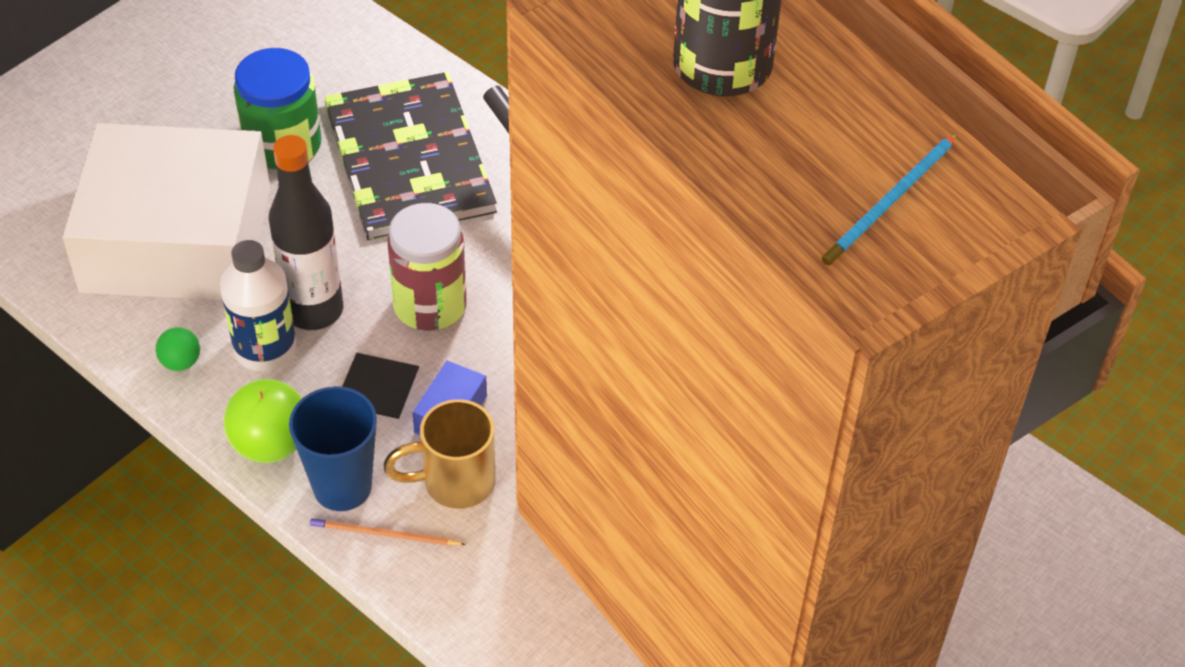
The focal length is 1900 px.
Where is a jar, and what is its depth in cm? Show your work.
Position in the image: (277, 99)
Opposite edges: (238, 114), (316, 101)
Size in the image = √((316 - 238)² + (114 - 101)²) = 79 px
True size ≈ 8.1 cm
Depth = focal length × true size / size in the image = 1900 × 8.1 / 79 = 194.8 cm
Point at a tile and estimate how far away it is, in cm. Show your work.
Position in the image: (381, 382)
Opposite edges: (348, 370), (408, 394)
Size in the image = √((408 - 348)² + (394 - 370)²) = 65 px
True size ≈ 6.6 cm
Depth = focal length × true size / size in the image = 1900 × 6.6 / 65 = 192.9 cm
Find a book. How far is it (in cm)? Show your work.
Position in the image: (408, 151)
Opposite edges: (346, 174), (472, 135)
Size in the image = √((472 - 346)² + (174 - 135)²) = 132 px
True size ≈ 14.2 cm
Depth = focal length × true size / size in the image = 1900 × 14.2 / 132 = 204.4 cm
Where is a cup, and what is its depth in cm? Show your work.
Position in the image: (333, 434)
Opposite edges: (332, 386), (332, 509)
Size in the image = 509 - 386 = 123 px
True size ≈ 11.6 cm
Depth = focal length × true size / size in the image = 1900 × 11.6 / 123 = 179.2 cm
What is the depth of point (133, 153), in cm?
192.3
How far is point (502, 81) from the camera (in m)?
3.19
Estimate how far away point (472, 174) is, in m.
2.01
